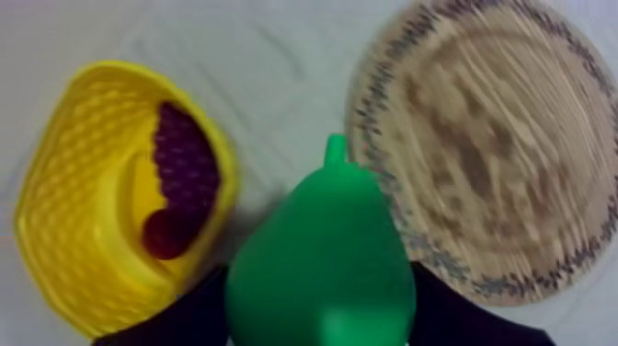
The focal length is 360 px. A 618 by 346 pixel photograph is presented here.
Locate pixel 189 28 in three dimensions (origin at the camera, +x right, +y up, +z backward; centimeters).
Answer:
(-13.2, 16.3, -35.6)

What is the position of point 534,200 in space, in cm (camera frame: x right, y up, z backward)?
(22.1, -2.4, -29.7)

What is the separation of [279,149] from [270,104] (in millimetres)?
45

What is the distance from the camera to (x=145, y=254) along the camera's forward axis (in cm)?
32.8

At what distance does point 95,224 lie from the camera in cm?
33.5

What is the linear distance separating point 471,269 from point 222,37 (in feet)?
1.119

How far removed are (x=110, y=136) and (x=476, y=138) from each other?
364 mm

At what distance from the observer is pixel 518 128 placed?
304 millimetres

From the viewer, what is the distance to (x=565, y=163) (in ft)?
0.961

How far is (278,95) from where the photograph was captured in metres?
0.339

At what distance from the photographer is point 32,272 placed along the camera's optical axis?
0.819ft

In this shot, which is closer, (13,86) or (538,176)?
(538,176)

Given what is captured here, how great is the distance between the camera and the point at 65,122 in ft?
0.890

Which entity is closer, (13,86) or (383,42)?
(383,42)

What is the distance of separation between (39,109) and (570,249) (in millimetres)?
660

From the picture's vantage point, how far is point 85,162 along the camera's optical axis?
31.2 centimetres

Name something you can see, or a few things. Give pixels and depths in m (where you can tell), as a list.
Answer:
- green pear (322,267)
- round wooden board (497,138): 0.306 m
- yellow basket (74,202): 0.318 m
- small red fruit (165,234): 0.298 m
